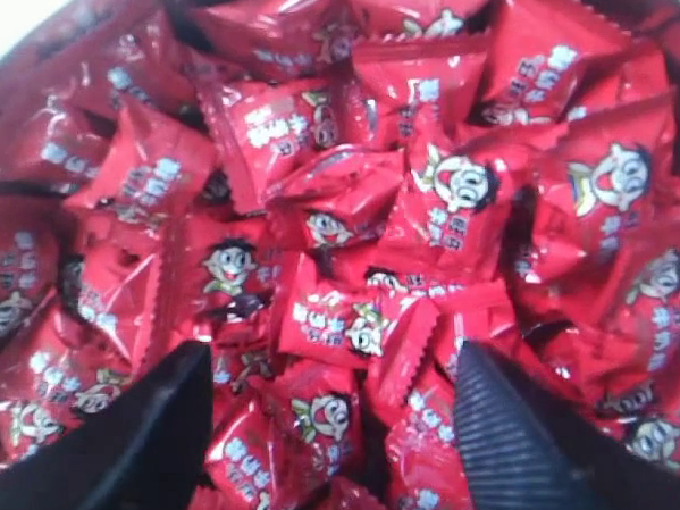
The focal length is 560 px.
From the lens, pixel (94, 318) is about 0.139 m away.
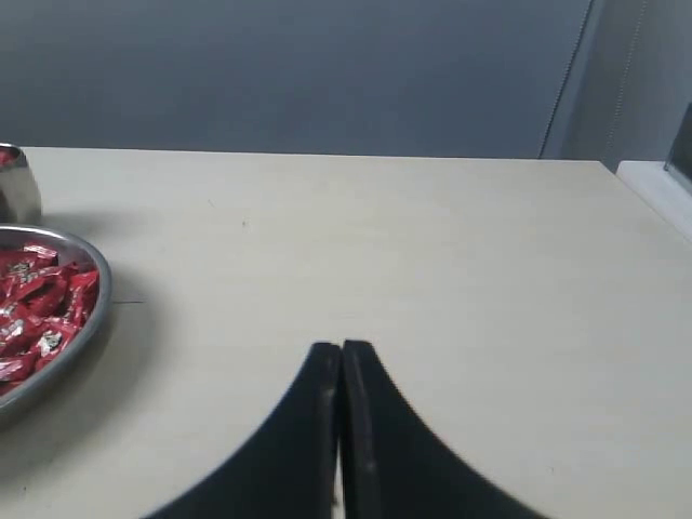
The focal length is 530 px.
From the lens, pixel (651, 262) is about 0.502 m away.
